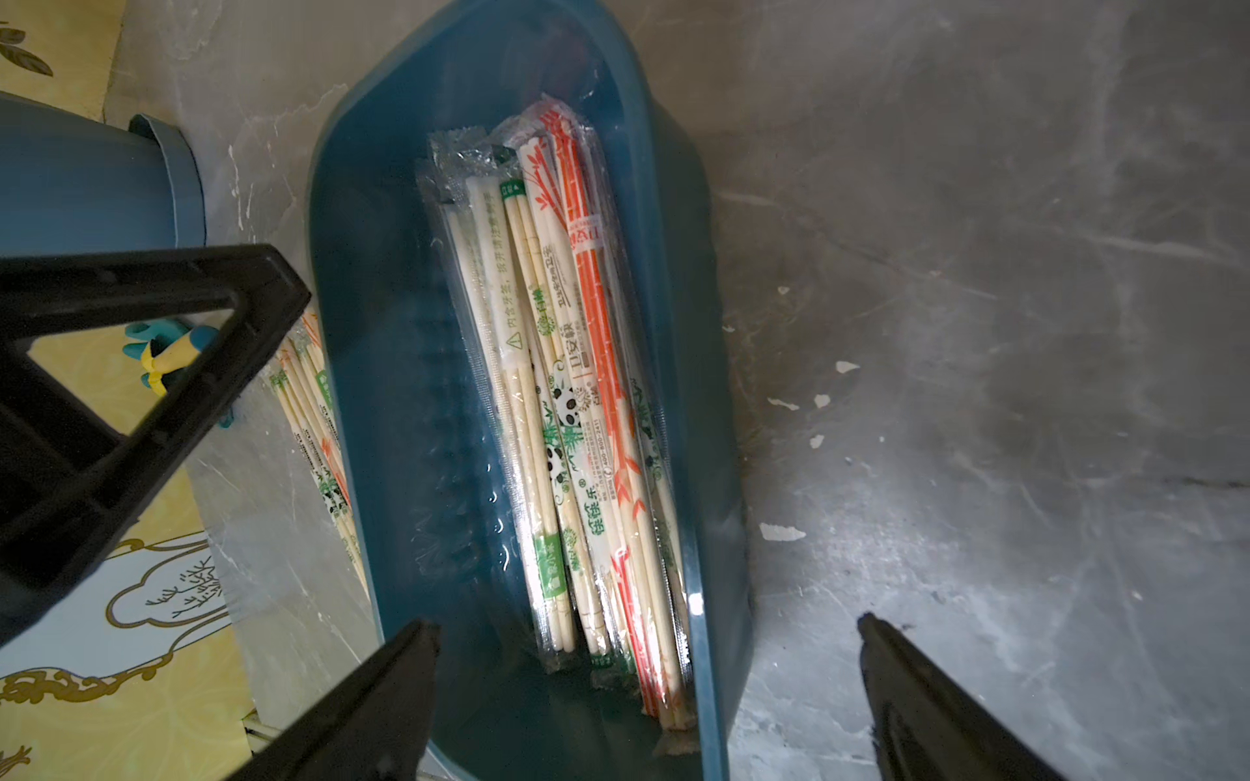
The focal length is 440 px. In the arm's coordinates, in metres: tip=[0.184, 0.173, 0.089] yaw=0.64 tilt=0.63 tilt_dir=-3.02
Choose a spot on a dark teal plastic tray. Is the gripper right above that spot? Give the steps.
Dark teal plastic tray: pixel (523, 722)
Spot straight below the gripper: (752, 503)
Offset right in the image ≈ -0.078 m
Offset up in the image ≈ -0.093 m
Image right, in the arm's axes = (cos(yaw), sin(yaw)) = (cos(0.64), sin(0.64)) = (0.802, 0.597)
Image up, in the arm's axes = (-sin(yaw), cos(yaw)) = (-0.597, 0.802)
Move = offset right × image right + offset up × image up = -0.078 × (0.802, 0.597) + (-0.093) × (-0.597, 0.802) = (-0.007, -0.121) m
Target = tip + move = (0.184, 0.173) + (-0.007, -0.121) = (0.177, 0.052) m
Length of the move = √((-0.007)² + (-0.121)²) = 0.121 m
Lined up (within 0.02 m)? 0.121 ≥ 0.02, so no
